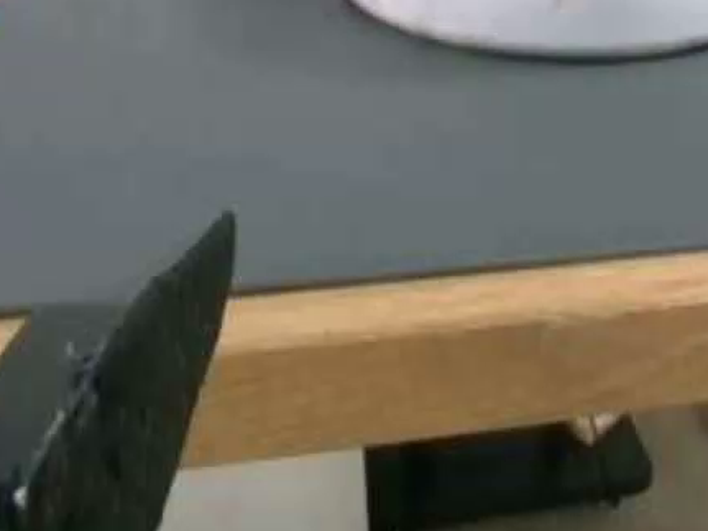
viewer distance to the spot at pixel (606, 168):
0.219 meters
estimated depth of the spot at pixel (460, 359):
0.172 meters
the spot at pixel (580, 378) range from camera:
0.174 meters
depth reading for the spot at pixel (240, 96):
0.270 meters
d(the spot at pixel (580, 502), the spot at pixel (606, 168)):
1.105 meters
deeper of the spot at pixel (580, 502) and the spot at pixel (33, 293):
the spot at pixel (580, 502)
